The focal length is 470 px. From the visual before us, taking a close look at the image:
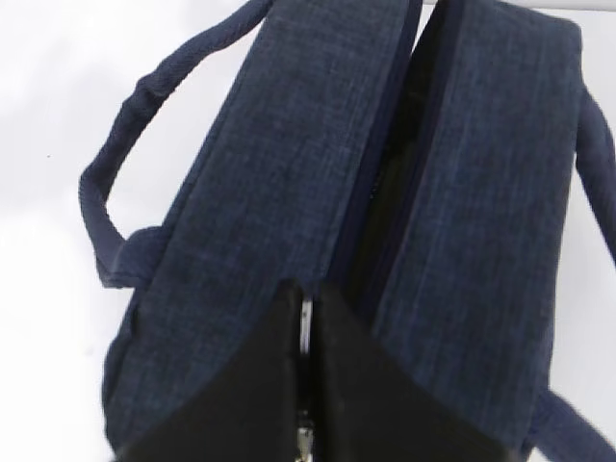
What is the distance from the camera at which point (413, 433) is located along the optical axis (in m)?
0.061

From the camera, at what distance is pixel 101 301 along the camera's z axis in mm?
398

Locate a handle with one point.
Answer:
(95, 199)

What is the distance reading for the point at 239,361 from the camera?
0.267 ft

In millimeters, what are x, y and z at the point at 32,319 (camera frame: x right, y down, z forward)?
(-237, 90, 407)

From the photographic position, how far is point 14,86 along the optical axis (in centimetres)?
45.0

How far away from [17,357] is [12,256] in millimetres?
87

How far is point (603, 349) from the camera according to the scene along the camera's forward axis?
32.5 centimetres

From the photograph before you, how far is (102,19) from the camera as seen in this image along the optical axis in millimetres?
445

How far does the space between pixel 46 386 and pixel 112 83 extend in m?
0.267

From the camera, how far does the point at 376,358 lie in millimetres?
82

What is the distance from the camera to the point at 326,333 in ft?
0.297

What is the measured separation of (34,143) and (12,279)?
0.405 ft

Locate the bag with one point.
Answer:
(385, 201)

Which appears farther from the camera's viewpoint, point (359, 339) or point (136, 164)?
point (136, 164)

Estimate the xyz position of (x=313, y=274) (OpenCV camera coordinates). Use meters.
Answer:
(0.001, 0.016, 0.123)

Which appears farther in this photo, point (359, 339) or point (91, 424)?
point (91, 424)

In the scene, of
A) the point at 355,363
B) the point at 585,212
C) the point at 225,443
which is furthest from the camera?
the point at 585,212

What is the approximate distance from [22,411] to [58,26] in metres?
0.347
